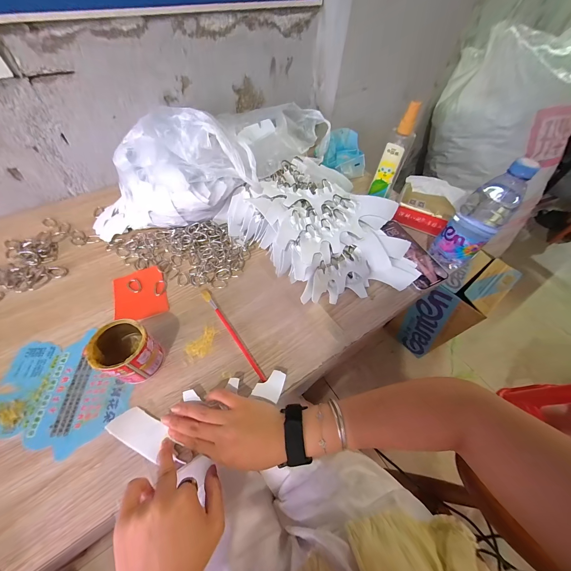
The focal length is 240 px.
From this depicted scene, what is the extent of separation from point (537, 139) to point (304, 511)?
106.3cm

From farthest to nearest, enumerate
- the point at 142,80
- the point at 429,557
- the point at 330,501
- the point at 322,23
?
the point at 322,23, the point at 142,80, the point at 330,501, the point at 429,557

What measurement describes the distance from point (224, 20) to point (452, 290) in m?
0.89

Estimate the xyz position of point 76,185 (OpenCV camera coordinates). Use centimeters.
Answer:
(-45.6, -21.8, 53.3)

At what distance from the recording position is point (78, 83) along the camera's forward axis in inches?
16.77

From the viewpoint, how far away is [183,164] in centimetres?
40.0

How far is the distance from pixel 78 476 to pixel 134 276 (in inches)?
11.05

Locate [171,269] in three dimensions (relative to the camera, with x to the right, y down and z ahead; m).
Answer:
(-0.206, -0.029, 0.440)

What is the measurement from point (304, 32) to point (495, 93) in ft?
1.96

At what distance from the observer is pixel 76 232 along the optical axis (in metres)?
0.48

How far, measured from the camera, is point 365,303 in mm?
421

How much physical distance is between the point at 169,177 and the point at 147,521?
0.43 metres

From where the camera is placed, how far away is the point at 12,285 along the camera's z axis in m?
0.41

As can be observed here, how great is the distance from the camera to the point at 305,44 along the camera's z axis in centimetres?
57.3

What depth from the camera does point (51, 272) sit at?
42.6cm

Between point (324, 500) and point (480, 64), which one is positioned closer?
point (324, 500)

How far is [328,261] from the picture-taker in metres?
0.42

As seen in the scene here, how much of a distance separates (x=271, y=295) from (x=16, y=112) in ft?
1.74

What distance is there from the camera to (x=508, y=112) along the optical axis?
27.58 inches

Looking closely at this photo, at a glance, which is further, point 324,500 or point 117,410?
point 324,500

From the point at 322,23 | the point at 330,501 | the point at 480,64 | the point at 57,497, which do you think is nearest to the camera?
the point at 57,497

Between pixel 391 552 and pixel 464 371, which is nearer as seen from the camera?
pixel 391 552

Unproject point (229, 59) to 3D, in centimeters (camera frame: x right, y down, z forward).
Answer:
(-11.9, -48.0, 51.8)
